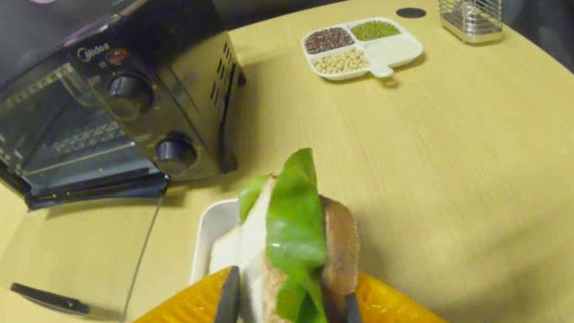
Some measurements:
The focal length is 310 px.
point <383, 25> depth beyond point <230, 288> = 27.8cm.
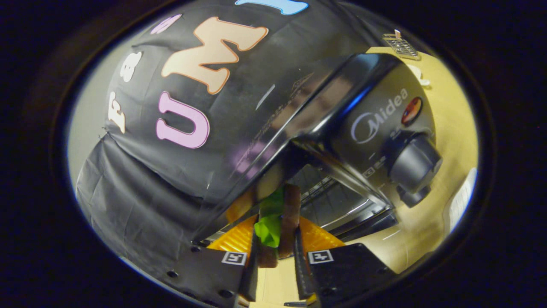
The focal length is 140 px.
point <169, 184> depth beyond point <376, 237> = 52.5cm.
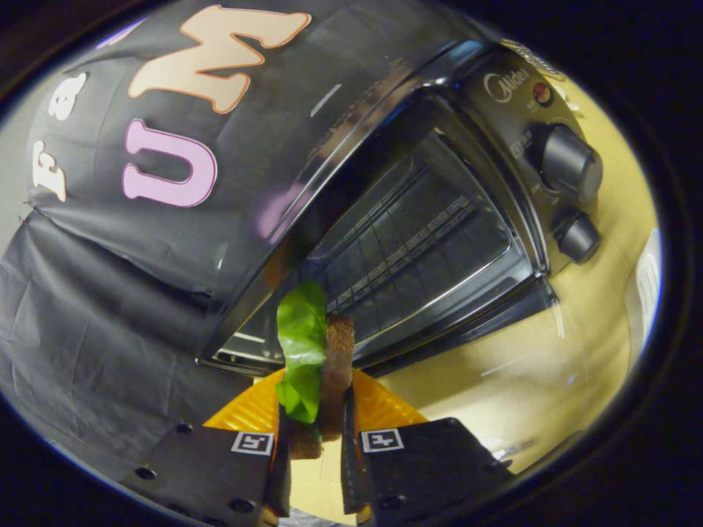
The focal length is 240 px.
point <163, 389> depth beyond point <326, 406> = 36.7cm.
